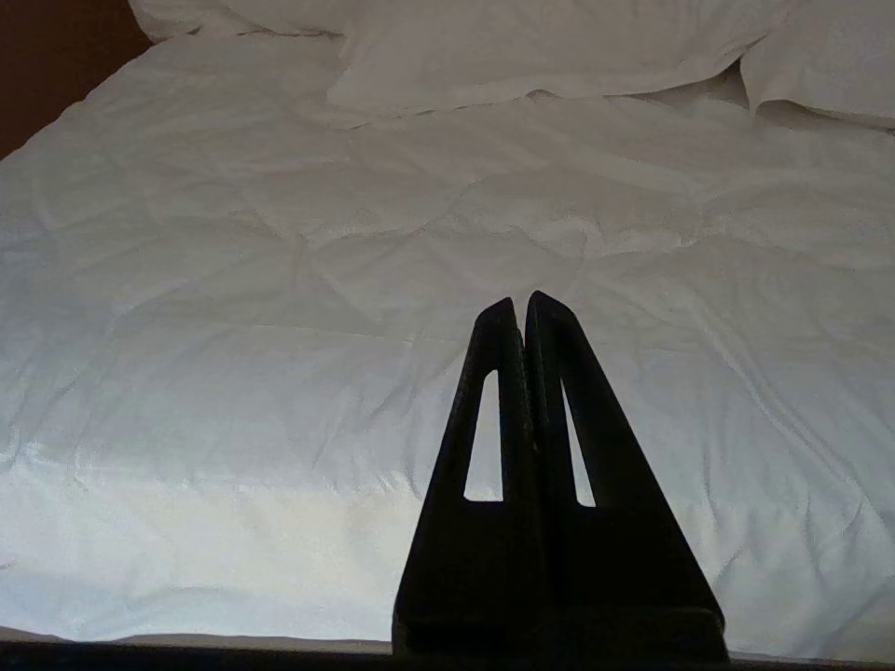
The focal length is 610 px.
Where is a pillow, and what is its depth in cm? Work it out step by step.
Pixel: (440, 54)
Edge pixels: (343, 57), (736, 57)
Size in the image = 736 - 343 = 393 px
True size ≈ 59.0 cm
Distance = focal length * true size / size in the image = 610 * 59.0 / 393 = 91.6 cm
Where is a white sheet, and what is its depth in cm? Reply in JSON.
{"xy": [174, 310], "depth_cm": 59.9}
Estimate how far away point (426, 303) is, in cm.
59.3
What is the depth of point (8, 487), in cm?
52.8
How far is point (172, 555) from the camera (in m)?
0.538
